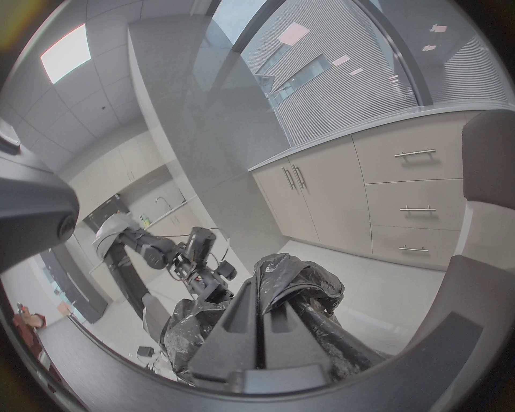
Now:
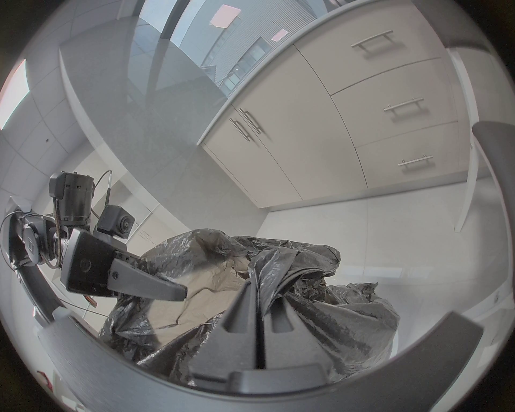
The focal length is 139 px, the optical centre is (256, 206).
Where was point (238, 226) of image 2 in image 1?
[262, 245]
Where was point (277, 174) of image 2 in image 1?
[306, 218]
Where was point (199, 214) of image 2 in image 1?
[236, 229]
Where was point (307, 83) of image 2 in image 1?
[350, 169]
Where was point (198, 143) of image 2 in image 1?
[249, 170]
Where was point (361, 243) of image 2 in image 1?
[350, 294]
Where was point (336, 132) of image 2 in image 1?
[360, 209]
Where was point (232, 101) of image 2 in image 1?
[288, 155]
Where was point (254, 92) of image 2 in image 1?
[308, 157]
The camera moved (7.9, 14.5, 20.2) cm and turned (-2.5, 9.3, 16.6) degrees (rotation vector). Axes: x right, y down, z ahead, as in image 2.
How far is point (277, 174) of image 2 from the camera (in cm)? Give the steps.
Same point in image 1: (306, 218)
Lens distortion: small
Without the rotation = (306, 218) rotated by (2.5, -9.3, -16.6) degrees = (282, 201)
Parallax in y = 201 - 174 = 27 px
Pixels from centre = 201 - 206 = -5 px
Depth = (focal length · move down - pixels from centre · move ahead) / parallax = (139 · 14.5 - (-5) · 20.2) / 27 = (2015.5 - (-101)) / 27 = 2116.5 / 27 = 78.4 cm
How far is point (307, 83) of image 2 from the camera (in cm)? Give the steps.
Same point in image 1: (350, 169)
Lens distortion: too large to triangulate
Depth ≈ 37.1 cm
